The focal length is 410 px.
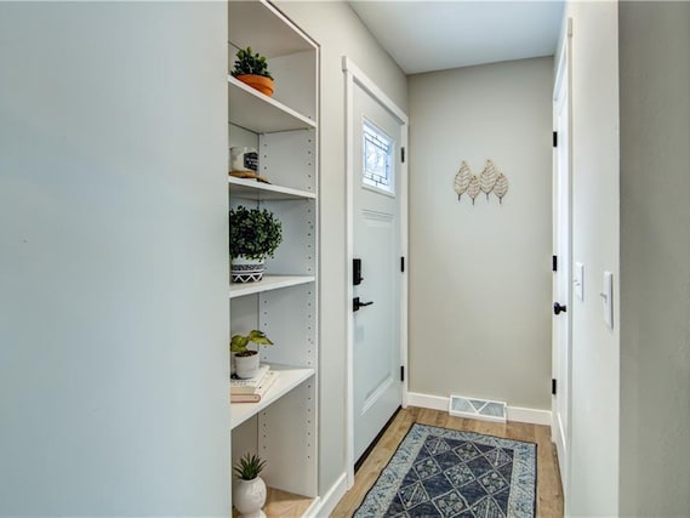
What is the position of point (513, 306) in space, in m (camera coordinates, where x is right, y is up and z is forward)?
(1.17, -0.33, 2.77)

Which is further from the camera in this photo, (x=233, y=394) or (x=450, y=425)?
(x=450, y=425)

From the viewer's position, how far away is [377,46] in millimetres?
2462

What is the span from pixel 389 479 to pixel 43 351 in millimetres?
1966

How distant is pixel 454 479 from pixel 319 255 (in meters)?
1.38

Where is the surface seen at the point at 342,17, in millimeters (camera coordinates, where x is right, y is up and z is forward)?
(-10, 1189, 2003)

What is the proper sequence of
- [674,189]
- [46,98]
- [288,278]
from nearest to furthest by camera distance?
1. [46,98]
2. [674,189]
3. [288,278]

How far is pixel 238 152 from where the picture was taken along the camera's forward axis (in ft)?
4.68

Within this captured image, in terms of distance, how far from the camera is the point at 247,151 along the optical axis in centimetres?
148

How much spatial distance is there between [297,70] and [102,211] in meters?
1.34

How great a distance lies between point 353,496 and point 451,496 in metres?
0.48

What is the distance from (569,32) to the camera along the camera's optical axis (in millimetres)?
1620

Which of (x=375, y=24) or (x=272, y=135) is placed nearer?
(x=272, y=135)

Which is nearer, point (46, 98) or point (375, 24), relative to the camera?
point (46, 98)

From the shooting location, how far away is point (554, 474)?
2.14 m

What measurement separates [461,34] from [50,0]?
2329 mm

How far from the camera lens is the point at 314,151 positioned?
174 cm

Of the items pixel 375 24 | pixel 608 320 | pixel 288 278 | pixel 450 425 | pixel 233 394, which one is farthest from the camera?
pixel 450 425

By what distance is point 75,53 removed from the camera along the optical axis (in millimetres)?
613

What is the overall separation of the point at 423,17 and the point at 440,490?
97.5 inches

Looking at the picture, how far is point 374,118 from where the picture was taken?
244 cm

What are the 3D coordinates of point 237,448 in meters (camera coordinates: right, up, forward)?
(-0.47, -0.83, 1.80)

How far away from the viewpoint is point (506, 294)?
279cm
